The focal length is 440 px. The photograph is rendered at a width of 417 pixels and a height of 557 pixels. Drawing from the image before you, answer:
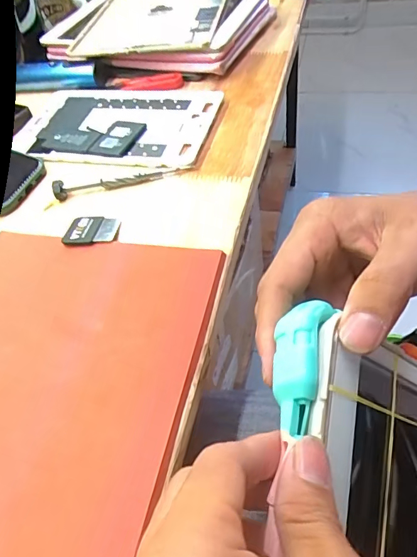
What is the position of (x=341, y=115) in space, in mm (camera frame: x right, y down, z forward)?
(506, -618, 1659)

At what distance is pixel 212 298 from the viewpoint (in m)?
0.303

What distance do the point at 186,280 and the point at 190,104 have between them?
23.0 centimetres

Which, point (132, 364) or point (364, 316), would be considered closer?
point (364, 316)

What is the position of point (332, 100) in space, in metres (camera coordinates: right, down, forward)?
(0.457, -0.654, 1.614)

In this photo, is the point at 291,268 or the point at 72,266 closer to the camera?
the point at 291,268

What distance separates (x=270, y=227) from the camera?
3.553 feet

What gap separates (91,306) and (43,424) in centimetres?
8.2

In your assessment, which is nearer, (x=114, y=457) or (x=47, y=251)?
(x=114, y=457)

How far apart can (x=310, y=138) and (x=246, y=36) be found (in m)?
1.366

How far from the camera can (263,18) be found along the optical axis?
52.6 cm

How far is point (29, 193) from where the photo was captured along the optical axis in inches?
15.69

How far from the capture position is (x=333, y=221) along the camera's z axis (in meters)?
0.214

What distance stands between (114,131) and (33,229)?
0.131 m

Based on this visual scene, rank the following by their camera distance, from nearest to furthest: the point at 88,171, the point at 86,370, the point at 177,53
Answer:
the point at 86,370
the point at 88,171
the point at 177,53

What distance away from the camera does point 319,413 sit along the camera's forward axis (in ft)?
0.576

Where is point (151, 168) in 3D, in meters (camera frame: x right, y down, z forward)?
(-0.052, -0.100, 0.397)

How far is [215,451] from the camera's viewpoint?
0.150m

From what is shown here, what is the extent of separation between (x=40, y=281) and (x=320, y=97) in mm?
1555

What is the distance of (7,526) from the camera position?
223mm

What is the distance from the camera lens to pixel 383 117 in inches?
61.24

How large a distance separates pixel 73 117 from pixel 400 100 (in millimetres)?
1448

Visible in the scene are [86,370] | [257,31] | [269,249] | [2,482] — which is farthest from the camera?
[269,249]
